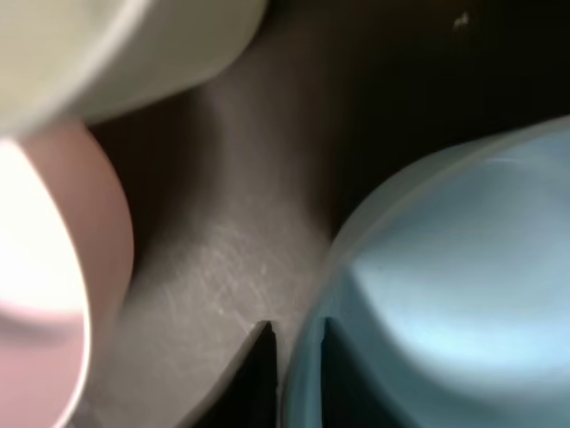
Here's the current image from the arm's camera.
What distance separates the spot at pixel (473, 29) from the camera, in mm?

Around 103 millimeters.

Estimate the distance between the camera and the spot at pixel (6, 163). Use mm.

It's 127 millimeters away.

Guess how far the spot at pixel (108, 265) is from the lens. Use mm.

That's 102 millimeters.

